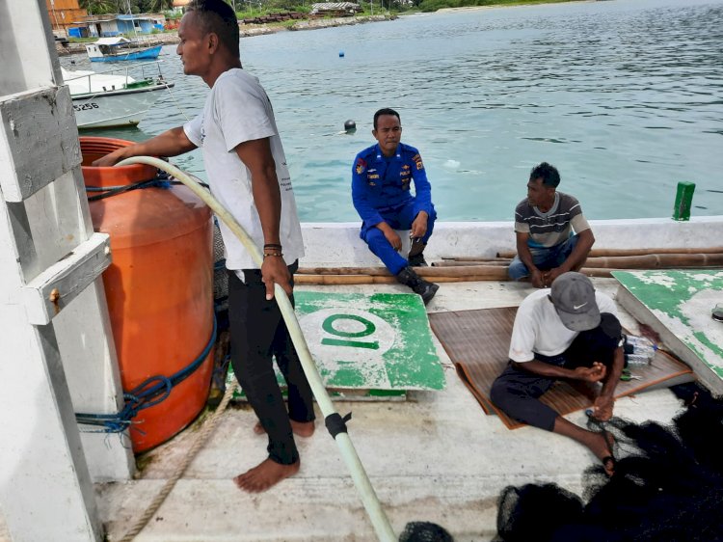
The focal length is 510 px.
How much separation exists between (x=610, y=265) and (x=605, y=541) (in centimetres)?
311

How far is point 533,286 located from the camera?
452 cm

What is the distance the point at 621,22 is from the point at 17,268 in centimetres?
5796

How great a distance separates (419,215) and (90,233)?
3.09m

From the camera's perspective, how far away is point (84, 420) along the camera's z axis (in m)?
2.29

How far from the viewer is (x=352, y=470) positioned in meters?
1.60

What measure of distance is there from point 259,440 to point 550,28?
175 ft

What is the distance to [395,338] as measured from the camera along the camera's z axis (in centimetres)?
336

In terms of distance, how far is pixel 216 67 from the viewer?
7.08ft

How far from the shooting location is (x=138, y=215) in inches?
91.6

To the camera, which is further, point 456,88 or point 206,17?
point 456,88

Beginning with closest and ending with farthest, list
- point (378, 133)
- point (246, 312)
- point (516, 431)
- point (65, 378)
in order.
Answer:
point (65, 378), point (246, 312), point (516, 431), point (378, 133)

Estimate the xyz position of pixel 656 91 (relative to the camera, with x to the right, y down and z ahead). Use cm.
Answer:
(1142, -697, 1967)

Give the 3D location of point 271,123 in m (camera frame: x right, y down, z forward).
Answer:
(-0.37, -0.60, 2.07)

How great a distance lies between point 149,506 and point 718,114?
64.2 feet

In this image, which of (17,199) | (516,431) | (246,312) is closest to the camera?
(17,199)

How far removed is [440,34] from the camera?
163ft

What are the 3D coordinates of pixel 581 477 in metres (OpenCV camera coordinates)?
(1.08, 1.01, 2.48)

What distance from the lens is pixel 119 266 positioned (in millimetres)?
2277

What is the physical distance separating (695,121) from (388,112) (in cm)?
1507

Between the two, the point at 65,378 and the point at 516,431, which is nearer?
the point at 65,378

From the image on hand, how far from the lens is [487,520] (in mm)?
2244
